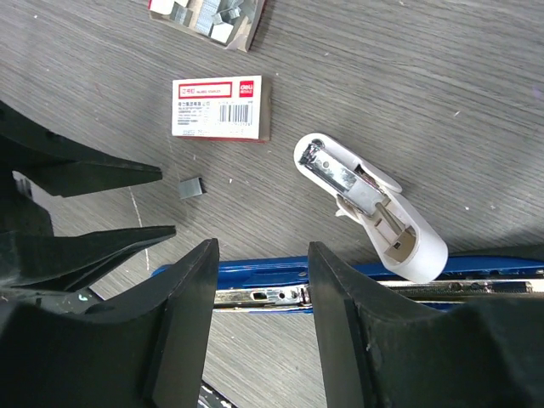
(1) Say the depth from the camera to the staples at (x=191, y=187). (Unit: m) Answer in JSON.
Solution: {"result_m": 0.254}
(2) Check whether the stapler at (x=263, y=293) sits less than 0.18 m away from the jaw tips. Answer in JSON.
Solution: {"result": true}
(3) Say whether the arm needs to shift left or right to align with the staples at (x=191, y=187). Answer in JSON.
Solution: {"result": "left"}
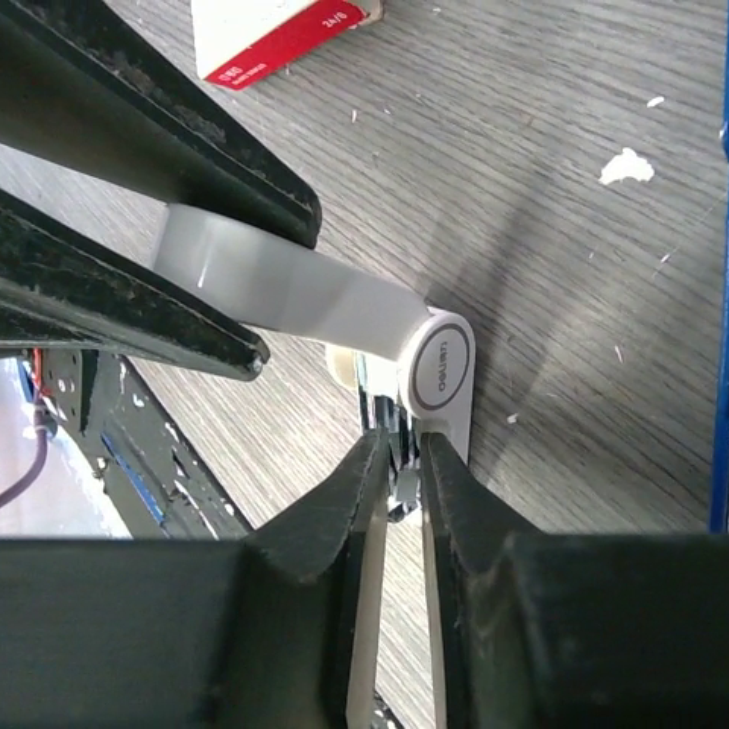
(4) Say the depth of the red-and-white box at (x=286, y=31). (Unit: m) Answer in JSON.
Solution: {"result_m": 0.158}
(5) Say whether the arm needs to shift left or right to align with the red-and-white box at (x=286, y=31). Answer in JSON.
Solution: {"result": "left"}
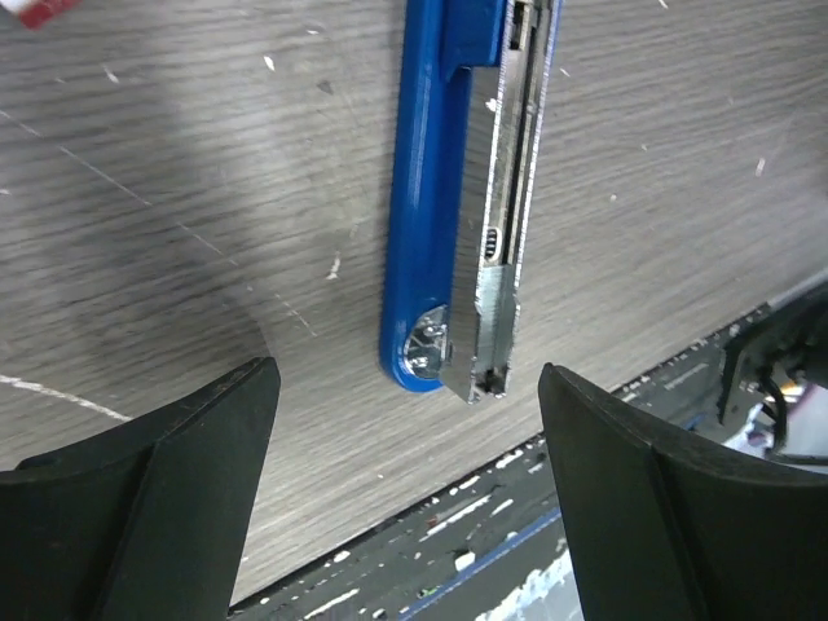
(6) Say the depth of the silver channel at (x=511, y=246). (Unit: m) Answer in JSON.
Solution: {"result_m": 0.143}
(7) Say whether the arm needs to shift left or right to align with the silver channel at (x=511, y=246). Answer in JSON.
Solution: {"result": "right"}
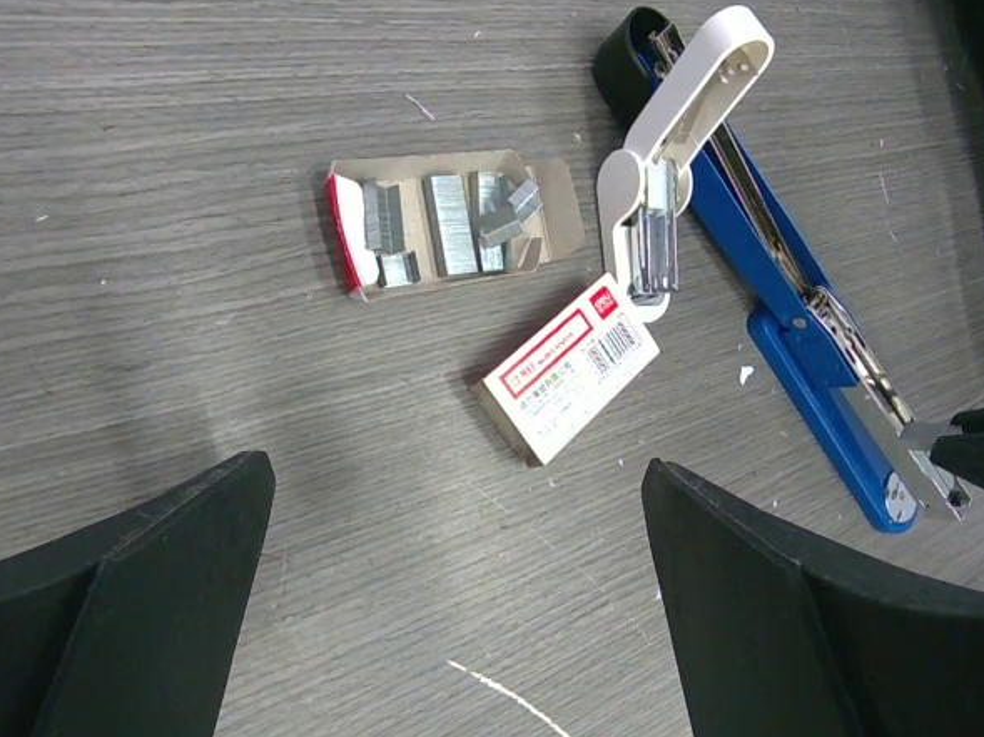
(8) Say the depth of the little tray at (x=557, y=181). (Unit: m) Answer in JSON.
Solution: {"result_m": 0.240}
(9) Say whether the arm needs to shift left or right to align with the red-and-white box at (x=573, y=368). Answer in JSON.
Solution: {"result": "right"}
